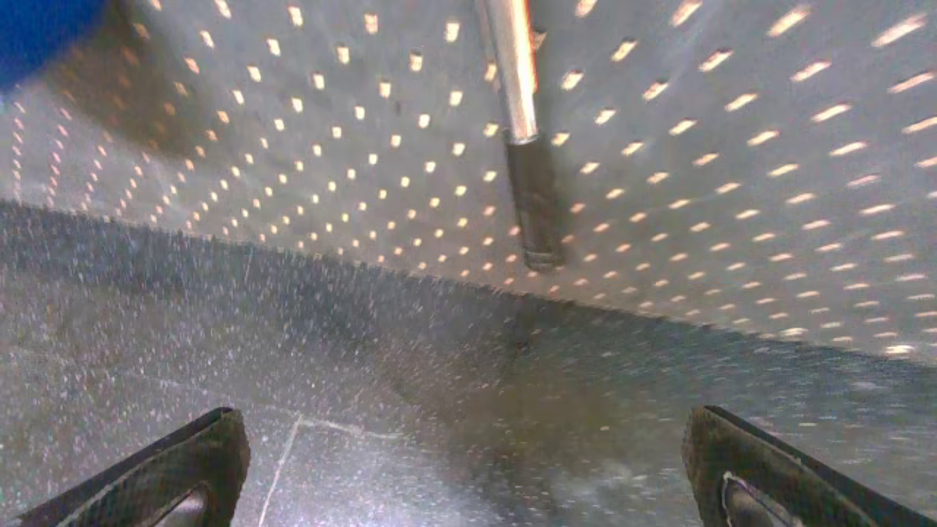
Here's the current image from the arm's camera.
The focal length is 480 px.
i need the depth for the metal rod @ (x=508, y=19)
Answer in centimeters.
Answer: 13.7cm
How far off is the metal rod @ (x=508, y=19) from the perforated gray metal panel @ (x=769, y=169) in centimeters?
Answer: 10.3cm
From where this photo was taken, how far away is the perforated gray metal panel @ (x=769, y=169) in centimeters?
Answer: 16.4cm
